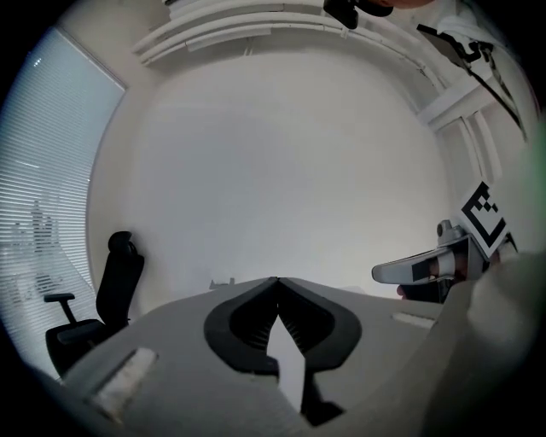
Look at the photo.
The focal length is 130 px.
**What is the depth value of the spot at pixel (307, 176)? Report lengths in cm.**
about 61.2 cm

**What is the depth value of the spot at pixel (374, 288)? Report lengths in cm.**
about 57.5 cm

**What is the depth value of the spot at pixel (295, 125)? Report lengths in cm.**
about 62.6 cm

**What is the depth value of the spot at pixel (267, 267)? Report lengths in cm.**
about 60.4 cm

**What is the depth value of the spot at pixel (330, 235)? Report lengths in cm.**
about 59.8 cm

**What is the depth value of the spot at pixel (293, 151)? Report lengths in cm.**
about 62.0 cm

